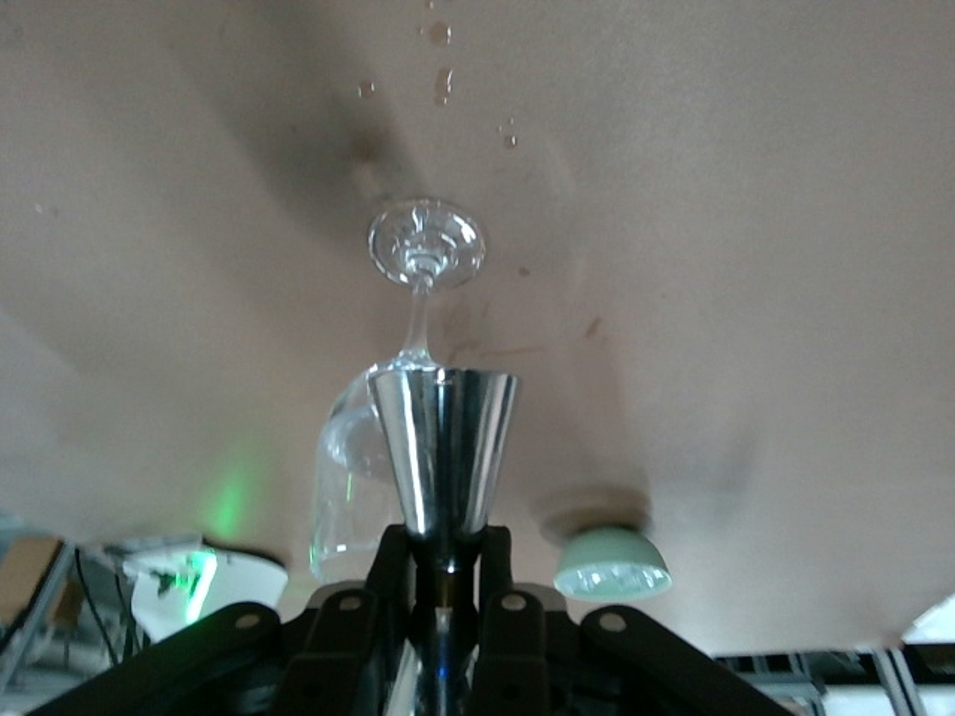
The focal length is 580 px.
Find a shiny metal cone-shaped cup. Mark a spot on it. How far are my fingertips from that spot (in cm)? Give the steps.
Where the fingertips would meet: pixel (445, 583), depth ~ 16.4 cm
Shiny metal cone-shaped cup: pixel (445, 416), depth ~ 13.9 cm
Forward = object depth - fingertip depth = 13.9 - 16.4 = -2.5 cm
Right of the fingertips ~ 0.1 cm
Down from the fingertips ~ -5.0 cm
Distance = sqrt(forward**2 + right**2 + down**2) = sqrt((-2.5)**2 + 0.1**2 + (-5.0)**2) = 5.6 cm
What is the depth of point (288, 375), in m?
0.457
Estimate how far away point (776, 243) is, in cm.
34.0
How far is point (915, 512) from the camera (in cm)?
63.8
